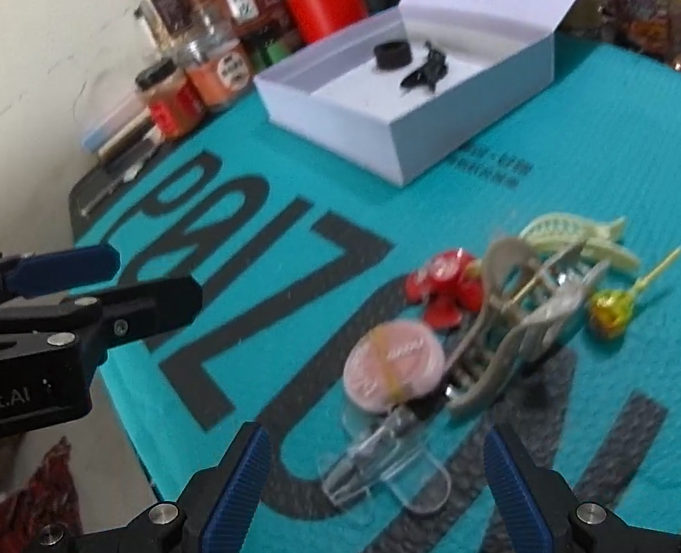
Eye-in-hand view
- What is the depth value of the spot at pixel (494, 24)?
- Depth: 36.5 centimeters.
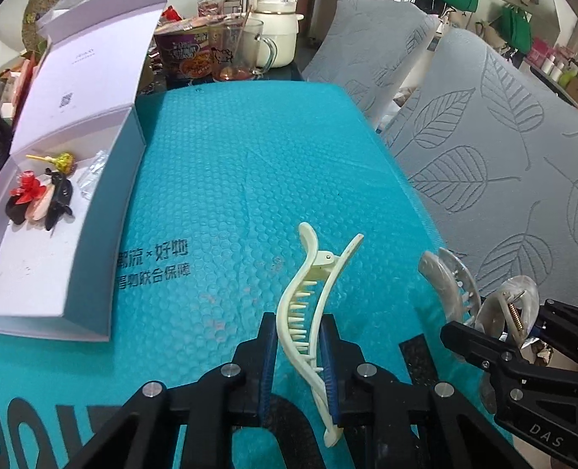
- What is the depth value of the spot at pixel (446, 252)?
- Depth: 15.2 centimeters.
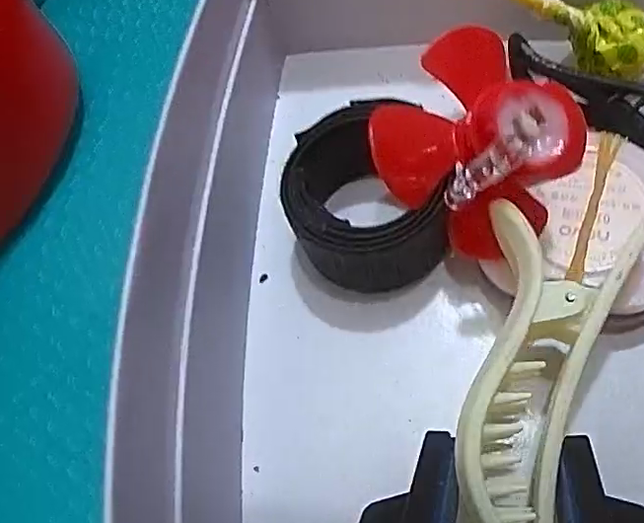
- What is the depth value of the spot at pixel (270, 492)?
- Depth: 13.8 centimeters.
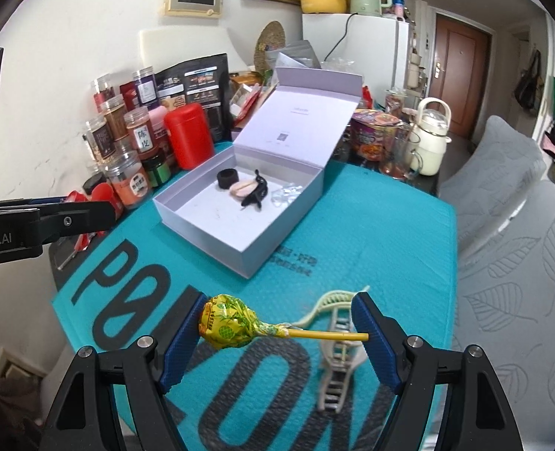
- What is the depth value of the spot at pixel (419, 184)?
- Depth: 46.4 centimeters.
